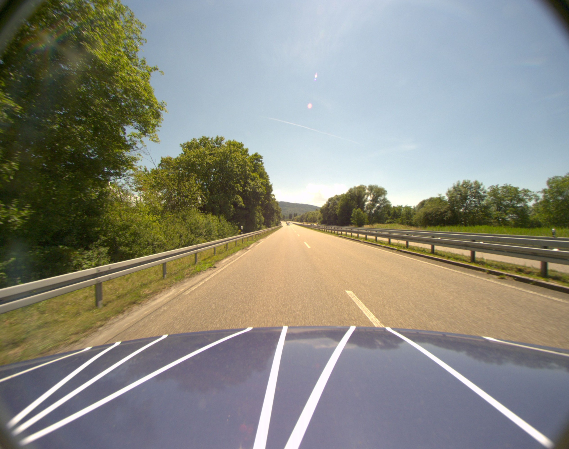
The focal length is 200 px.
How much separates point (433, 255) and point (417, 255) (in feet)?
3.51

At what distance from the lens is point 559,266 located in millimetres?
4631

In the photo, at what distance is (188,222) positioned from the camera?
14.5 m

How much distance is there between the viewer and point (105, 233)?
7.21 m

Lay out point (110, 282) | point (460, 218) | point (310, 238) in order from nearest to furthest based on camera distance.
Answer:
1. point (110, 282)
2. point (310, 238)
3. point (460, 218)

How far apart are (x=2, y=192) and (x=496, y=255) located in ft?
41.7

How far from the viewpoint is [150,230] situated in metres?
10.6

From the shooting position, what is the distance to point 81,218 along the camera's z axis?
6.85m

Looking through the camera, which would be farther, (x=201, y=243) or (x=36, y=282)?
(x=201, y=243)

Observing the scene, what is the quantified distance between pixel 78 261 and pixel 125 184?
535 cm

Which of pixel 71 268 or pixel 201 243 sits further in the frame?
pixel 201 243

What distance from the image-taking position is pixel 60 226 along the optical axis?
5441 millimetres

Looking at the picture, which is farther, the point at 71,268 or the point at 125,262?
the point at 125,262

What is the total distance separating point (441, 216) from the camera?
31.8 meters

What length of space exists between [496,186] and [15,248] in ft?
250

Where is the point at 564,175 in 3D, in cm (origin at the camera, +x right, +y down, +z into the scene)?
(4851, -898, 3482)

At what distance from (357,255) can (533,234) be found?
21.1m

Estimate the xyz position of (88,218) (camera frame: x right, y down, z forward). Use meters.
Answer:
(-6.89, -0.30, 6.98)

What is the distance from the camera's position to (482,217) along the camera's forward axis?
2949 centimetres

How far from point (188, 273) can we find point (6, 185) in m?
4.32

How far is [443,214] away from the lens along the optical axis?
32083 mm

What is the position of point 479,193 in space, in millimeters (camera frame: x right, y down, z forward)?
(29205, -4998, 30039)

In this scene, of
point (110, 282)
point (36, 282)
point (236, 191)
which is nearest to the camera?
point (110, 282)
